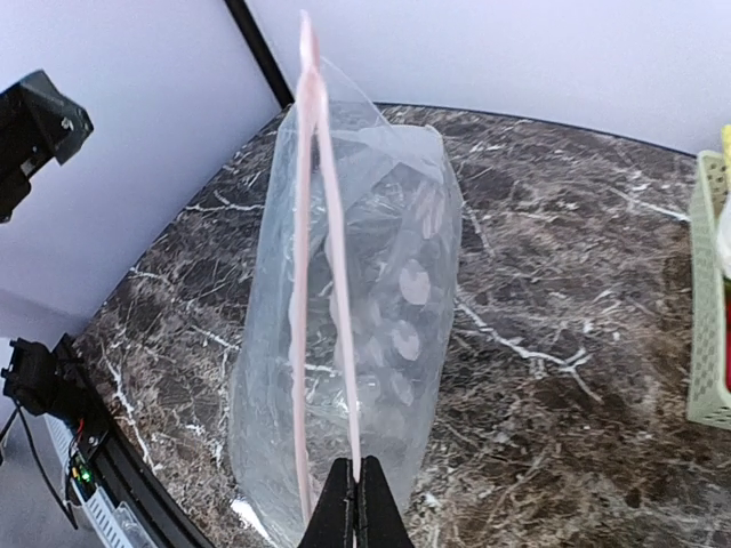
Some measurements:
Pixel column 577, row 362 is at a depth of 31.7 cm.
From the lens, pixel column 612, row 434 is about 26.7 cm away.
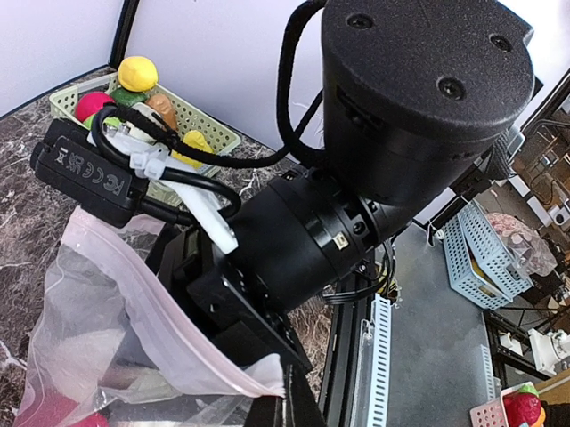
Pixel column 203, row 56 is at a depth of 67.1 cm.
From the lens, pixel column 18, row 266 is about 28.5 cm away.
